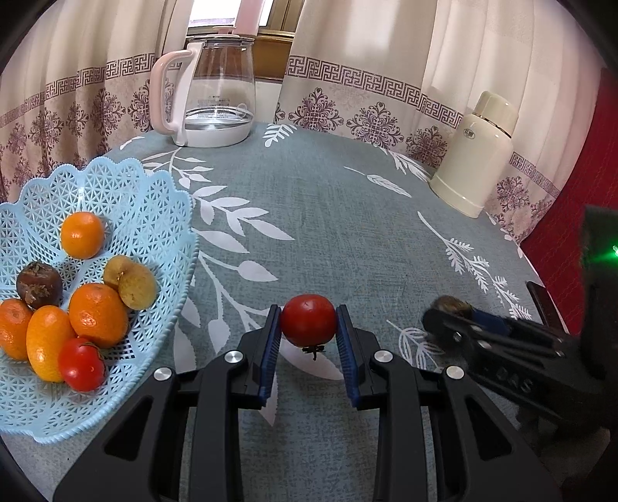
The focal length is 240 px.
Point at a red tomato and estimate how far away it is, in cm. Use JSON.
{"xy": [308, 321], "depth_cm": 10.8}
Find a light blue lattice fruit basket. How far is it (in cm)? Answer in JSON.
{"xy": [145, 213], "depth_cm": 15.0}
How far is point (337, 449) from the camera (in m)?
0.09
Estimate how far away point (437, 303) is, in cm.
16.1
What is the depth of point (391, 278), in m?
0.20
